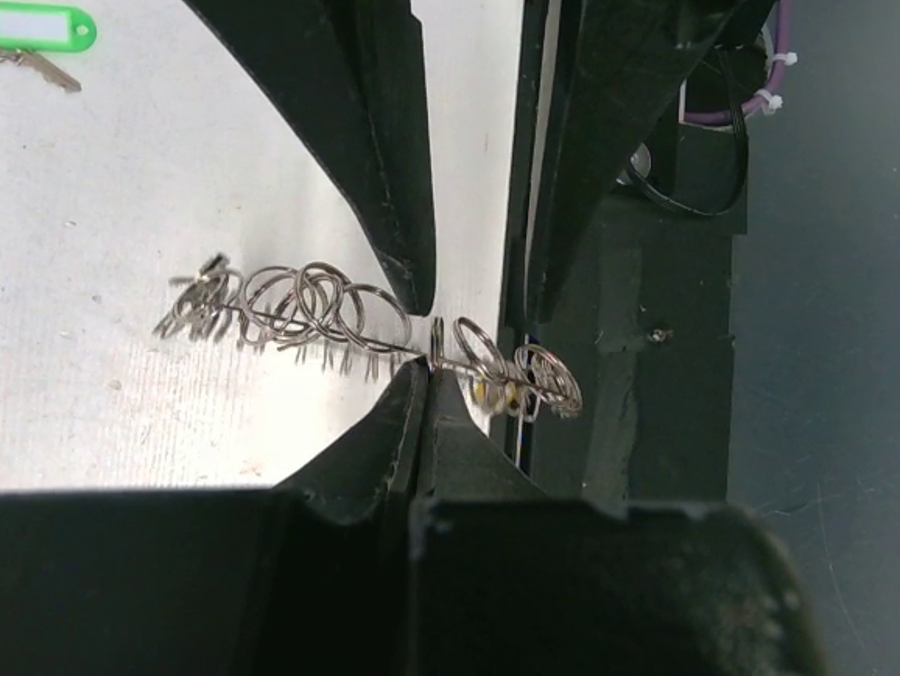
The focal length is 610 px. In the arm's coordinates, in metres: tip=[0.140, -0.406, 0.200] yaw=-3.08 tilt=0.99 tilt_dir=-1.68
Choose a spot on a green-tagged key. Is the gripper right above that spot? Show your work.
Green-tagged key: at (14, 25)
Spot straight below the gripper: (357, 367)
Error right in the picture ≈ -0.167 m
Error up in the picture ≈ 0.160 m
Picture right, in the arm's axes = (cos(yaw), sin(yaw)) = (cos(-3.08), sin(-3.08)) = (-0.998, -0.062)
Picture up, in the arm's axes = (-sin(yaw), cos(yaw)) = (0.062, -0.998)
Move = error right × picture right + error up × picture up = -0.167 × (-0.998, -0.062) + 0.160 × (0.062, -0.998) = (0.177, -0.149) m
Goal = tip + move = (0.140, -0.406) + (0.177, -0.149) = (0.317, -0.555) m
Length of the move = √(0.177² + (-0.149)²) = 0.231 m
Lined up (within 0.02 m)? 0.231 ≥ 0.02, so no
